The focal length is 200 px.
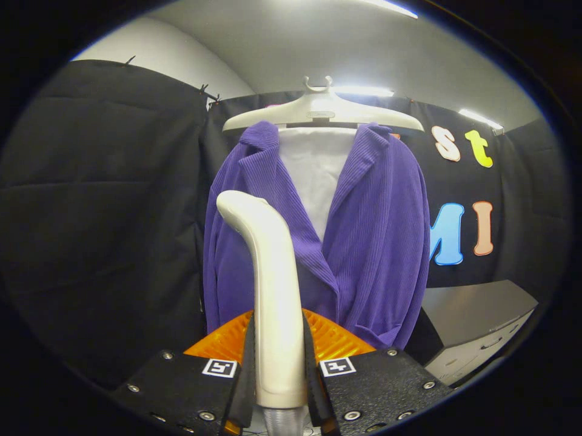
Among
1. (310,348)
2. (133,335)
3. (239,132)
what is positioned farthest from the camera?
(133,335)

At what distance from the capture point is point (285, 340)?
0.299 ft

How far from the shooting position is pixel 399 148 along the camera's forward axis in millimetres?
264

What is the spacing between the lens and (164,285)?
62.7 cm

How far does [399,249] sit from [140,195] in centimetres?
80.0

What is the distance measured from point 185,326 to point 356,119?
1.006 m

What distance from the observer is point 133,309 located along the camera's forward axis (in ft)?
1.584

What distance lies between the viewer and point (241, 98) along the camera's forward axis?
3.269ft

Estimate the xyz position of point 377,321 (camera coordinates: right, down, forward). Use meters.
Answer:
(0.139, 0.182, 0.247)

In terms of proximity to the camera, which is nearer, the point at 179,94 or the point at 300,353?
the point at 300,353

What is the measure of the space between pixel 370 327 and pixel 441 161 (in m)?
0.969

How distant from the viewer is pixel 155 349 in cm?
49.0

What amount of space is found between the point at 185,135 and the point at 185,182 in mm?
287

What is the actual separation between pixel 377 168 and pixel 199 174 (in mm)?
874

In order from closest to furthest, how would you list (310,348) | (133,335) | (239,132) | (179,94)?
1. (310,348)
2. (239,132)
3. (133,335)
4. (179,94)

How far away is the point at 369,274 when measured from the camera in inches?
9.63

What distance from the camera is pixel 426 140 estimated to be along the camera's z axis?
77.6 cm

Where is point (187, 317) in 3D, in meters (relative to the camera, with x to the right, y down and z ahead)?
(-0.450, 0.497, 0.680)

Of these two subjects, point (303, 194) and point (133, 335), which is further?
point (133, 335)

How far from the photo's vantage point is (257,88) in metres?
2.534

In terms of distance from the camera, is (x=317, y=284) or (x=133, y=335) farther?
(x=133, y=335)

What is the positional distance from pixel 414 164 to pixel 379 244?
0.160 m

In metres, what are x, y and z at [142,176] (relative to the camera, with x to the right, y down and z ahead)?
(-0.560, -0.190, 0.587)
